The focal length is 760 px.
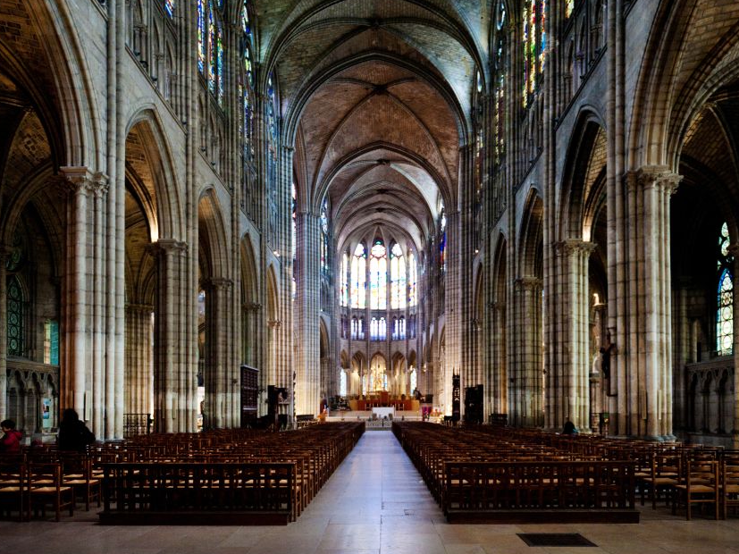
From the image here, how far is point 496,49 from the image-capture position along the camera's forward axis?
39703 millimetres

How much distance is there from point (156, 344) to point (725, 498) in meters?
19.5

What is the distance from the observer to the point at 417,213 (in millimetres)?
79077

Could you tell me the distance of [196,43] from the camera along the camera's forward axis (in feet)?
87.2

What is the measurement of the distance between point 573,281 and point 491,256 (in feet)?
50.1

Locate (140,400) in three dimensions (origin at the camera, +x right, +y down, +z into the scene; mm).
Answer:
(-11880, 6430, 39706)

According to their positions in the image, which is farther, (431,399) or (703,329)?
(431,399)

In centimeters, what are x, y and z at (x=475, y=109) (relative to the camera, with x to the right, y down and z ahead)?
(676, -1065, 4805)

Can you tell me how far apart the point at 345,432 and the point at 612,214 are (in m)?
12.1

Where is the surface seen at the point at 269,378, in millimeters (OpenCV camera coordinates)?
(-5962, 6047, 45383)

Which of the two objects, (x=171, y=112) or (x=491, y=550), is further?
(x=171, y=112)

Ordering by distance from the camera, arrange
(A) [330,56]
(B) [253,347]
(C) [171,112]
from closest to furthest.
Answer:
(C) [171,112], (B) [253,347], (A) [330,56]

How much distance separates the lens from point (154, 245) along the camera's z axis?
82.9 ft

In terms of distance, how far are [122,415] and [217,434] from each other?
4.27m

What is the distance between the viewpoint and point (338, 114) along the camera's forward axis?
57416 millimetres

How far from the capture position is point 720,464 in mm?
10482

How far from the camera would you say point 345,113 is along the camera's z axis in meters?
57.3

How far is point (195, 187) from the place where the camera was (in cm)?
2609

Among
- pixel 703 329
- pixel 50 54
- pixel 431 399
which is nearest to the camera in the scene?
pixel 50 54

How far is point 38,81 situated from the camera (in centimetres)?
1770

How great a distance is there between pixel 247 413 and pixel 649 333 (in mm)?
22684

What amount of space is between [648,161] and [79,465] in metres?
13.9

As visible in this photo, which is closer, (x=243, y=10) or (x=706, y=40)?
(x=706, y=40)
